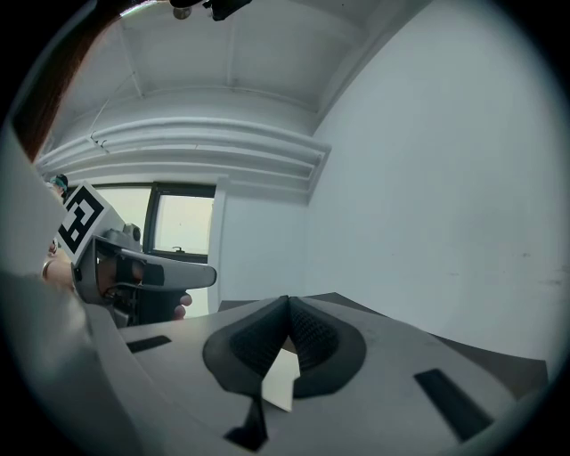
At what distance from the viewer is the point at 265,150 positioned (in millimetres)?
1301

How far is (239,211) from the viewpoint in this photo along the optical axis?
1465 mm

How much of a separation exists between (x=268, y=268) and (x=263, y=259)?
120 millimetres

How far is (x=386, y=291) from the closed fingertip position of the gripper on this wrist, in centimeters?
80.4

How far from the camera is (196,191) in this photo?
5.218ft

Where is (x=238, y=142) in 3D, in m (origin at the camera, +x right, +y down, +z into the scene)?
(-0.495, -0.882, 1.191)

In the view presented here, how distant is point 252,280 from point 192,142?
163.9 centimetres

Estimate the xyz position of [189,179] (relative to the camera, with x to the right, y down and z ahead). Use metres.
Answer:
(-1.251, -0.642, 1.449)

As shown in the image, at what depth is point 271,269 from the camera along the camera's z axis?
59.16 inches

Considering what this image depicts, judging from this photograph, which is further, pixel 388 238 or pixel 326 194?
pixel 326 194

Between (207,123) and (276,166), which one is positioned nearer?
(207,123)

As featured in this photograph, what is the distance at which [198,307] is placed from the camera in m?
1.431

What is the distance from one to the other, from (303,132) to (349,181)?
1.296 m

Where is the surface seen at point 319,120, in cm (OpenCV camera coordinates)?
(51.4, -172.4, 176.4)

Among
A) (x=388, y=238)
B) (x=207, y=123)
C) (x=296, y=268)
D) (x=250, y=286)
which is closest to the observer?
(x=388, y=238)

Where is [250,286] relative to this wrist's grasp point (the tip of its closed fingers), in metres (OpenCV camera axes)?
(-0.398, 0.587, 1.314)

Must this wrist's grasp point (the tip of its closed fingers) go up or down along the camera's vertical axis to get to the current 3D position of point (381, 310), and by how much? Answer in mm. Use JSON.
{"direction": "down", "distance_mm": 409}

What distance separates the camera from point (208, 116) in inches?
53.46

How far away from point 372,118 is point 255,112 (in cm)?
162.0

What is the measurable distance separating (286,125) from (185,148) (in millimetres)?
1370

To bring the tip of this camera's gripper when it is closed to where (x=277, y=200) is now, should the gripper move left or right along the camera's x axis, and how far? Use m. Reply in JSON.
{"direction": "left", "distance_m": 0.106}

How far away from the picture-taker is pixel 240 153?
1.396 meters

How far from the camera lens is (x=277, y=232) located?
156.3cm

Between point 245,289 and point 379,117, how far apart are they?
76.95 inches

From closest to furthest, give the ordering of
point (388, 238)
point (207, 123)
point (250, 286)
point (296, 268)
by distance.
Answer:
point (388, 238) → point (207, 123) → point (250, 286) → point (296, 268)

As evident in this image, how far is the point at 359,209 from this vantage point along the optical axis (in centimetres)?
87.4
